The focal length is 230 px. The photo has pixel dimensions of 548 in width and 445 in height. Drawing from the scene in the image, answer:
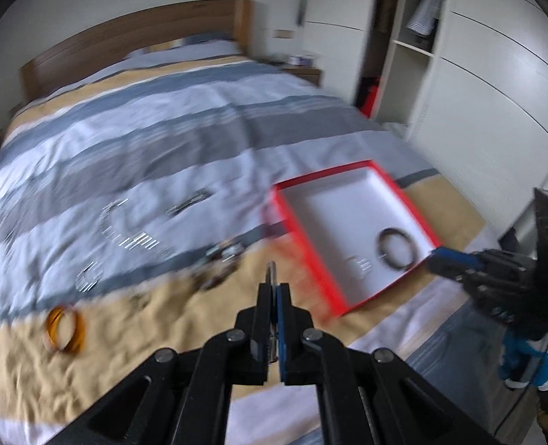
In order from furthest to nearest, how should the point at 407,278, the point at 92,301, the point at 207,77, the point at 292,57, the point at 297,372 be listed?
the point at 292,57
the point at 207,77
the point at 407,278
the point at 92,301
the point at 297,372

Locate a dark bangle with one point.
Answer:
(396, 249)

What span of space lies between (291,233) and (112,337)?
0.286 metres

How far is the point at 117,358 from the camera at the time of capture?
0.192 meters

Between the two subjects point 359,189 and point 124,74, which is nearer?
point 359,189

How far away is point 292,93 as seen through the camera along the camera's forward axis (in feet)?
2.330

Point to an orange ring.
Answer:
(65, 329)

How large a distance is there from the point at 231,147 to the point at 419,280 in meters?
0.428

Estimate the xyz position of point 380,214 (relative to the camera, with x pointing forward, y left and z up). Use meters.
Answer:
(0.370, -0.184, 0.015)

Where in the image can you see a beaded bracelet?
(221, 262)

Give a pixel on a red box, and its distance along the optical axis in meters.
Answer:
[308, 253], 0.291 meters

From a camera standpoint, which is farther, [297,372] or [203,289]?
[203,289]

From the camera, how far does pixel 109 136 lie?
19.87 inches

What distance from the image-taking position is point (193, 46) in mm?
1115

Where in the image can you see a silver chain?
[139, 240]

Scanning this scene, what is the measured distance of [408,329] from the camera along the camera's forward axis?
9.74 inches

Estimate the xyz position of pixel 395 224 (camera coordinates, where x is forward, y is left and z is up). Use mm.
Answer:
(360, -210, -2)

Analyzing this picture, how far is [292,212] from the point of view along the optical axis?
35.8cm

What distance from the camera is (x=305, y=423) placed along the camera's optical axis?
17.1 centimetres

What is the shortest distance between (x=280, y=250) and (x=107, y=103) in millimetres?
1013

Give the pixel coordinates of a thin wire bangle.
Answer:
[271,273]

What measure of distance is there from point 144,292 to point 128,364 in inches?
3.81

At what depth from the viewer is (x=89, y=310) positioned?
0.219 metres
